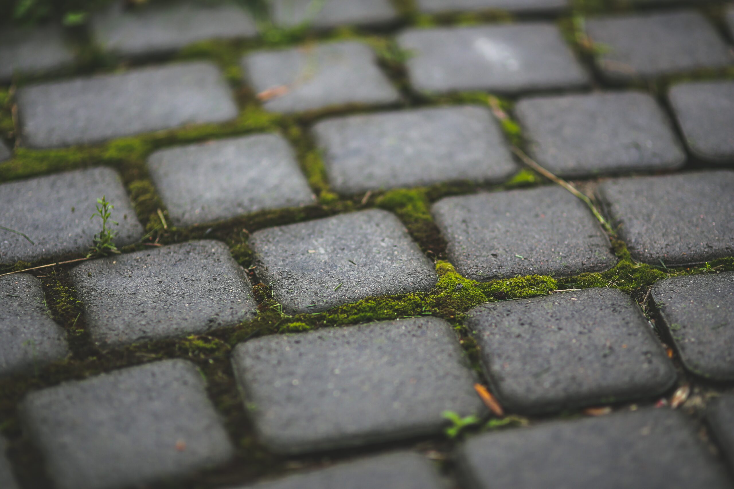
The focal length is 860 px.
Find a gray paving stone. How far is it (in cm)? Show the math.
Location: (354, 383)
Edge pixels: (244, 394), (470, 372)
Size in the image = √((470 - 244)² + (394 - 372)²) = 227 px
True size ≈ 13.5 cm
Depth = focal length · true size / size in the image = 860 · 13.5 / 227 = 51.1 cm
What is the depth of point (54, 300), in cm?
55.3
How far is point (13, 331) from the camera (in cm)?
53.3
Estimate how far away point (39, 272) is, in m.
0.574
